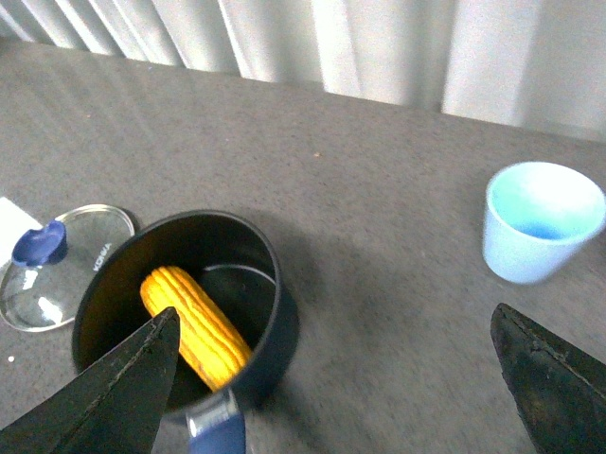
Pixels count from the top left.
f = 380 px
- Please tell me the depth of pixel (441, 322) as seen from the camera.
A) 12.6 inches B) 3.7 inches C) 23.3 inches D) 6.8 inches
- A
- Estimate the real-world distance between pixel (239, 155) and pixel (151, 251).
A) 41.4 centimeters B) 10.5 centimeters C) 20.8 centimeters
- C
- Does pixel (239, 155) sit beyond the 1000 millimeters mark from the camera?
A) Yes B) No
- B
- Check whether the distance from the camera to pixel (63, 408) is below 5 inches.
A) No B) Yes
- B
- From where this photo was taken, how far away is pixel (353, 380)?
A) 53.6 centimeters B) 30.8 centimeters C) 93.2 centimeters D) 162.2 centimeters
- B
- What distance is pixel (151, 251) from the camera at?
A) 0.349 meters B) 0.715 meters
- A
